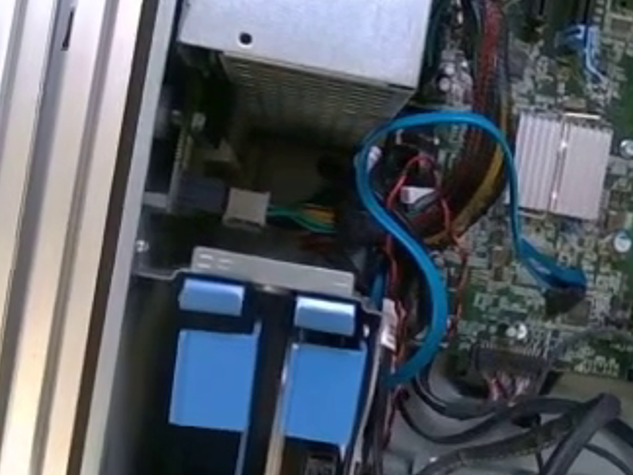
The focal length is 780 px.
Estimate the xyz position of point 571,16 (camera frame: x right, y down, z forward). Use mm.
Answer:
(116, -100, 350)

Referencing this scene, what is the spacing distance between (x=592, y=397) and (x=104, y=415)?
25.1cm

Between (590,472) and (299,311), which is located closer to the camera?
(299,311)

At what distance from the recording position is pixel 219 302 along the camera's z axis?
0.207 m

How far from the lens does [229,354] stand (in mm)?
210

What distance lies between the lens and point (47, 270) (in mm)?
358

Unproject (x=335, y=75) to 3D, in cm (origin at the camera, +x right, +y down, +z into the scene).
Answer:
(0.5, -4.2, 20.3)

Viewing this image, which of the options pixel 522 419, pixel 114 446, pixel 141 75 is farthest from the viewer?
pixel 522 419

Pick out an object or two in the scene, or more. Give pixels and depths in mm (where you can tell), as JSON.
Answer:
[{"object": "blue fittings", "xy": [221, 376], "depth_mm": 209}, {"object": "blue wire", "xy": [422, 264]}]

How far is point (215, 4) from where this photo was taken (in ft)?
0.657

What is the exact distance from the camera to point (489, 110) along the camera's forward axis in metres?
0.279

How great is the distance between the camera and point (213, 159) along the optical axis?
9.60 inches

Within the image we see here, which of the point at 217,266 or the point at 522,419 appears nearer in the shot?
the point at 217,266

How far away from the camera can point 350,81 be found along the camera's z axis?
8.10 inches

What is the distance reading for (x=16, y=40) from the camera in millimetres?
358

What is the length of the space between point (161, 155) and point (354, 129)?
8.3 centimetres

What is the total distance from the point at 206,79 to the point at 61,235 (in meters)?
0.160

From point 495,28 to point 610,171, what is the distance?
0.109 metres
